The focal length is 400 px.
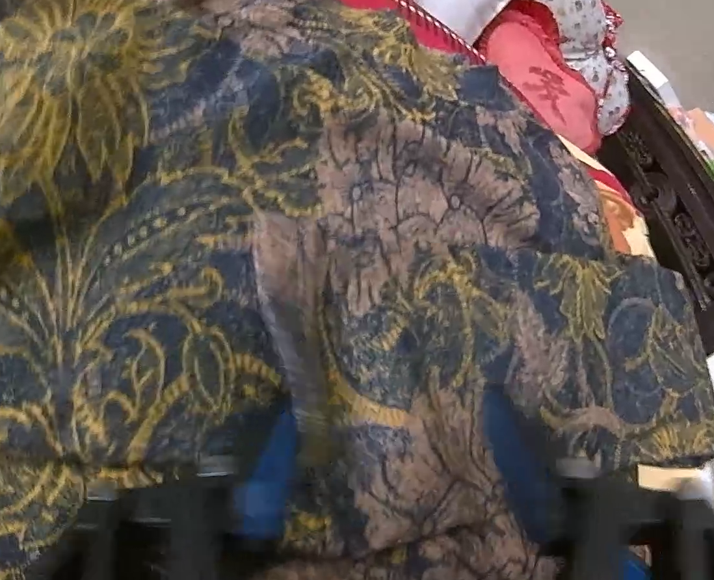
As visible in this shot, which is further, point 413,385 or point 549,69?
point 549,69

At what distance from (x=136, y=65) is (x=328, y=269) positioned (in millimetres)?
94

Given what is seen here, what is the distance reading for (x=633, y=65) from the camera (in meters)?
1.000

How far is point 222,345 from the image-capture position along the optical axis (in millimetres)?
102

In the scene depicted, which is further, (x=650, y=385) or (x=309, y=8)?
(x=650, y=385)

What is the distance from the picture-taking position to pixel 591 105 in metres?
0.734

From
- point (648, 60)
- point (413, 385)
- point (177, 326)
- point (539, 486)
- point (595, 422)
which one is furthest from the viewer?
point (648, 60)

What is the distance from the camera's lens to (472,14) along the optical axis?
0.577 m

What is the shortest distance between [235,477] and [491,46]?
83.3 centimetres

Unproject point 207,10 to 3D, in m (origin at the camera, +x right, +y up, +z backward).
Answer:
(-0.059, 0.105, -0.116)

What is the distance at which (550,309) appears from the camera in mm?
177

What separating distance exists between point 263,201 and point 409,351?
0.227 ft

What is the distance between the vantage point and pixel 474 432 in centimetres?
13.1

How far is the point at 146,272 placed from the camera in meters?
0.100

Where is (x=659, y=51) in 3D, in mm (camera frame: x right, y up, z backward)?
(1086, 889, -940)

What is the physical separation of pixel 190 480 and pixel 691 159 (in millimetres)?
1315

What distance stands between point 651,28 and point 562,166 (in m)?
1.368

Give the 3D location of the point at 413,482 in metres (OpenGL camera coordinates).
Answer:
(0.016, -0.058, -0.109)

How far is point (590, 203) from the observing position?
0.243 m

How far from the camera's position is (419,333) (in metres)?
0.140

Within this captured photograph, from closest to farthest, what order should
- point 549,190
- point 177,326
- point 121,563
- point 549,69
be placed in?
1. point 121,563
2. point 177,326
3. point 549,190
4. point 549,69

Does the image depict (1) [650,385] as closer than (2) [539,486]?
No

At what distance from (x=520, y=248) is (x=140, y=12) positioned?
0.629ft
